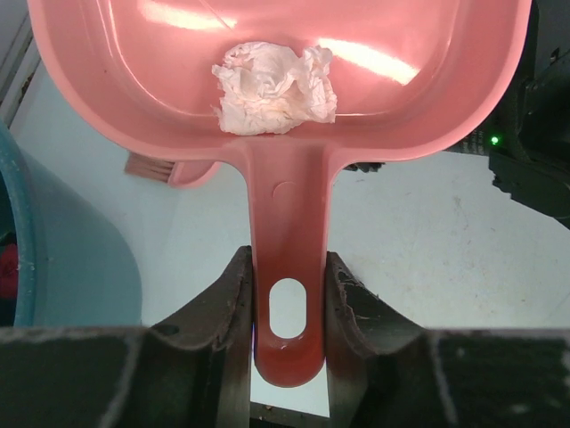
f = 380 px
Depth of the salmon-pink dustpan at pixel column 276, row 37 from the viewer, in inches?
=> 5.3in, roughly.
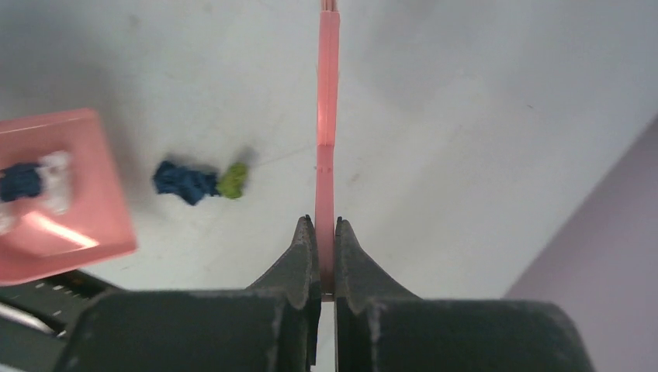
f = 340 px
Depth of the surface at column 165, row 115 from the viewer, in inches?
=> 13.8in, roughly.
